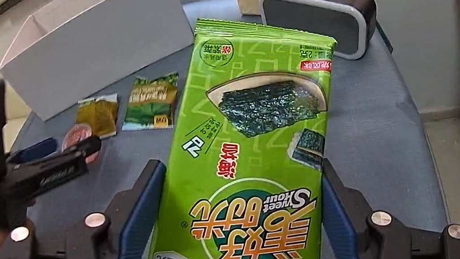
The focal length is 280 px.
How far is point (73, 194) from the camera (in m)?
0.260
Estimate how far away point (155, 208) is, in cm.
9.7
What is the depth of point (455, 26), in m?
0.549
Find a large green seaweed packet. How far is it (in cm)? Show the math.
Pixel: (254, 151)
Edges: (168, 158), (321, 183)
Size in pixels = sqrt((321 - 168)^2 + (183 - 158)^2) = 155 px
True size ≈ 6.3 cm
Depth = focal length * true size / size in pixels = 280 * 6.3 / 155 = 11.4 cm
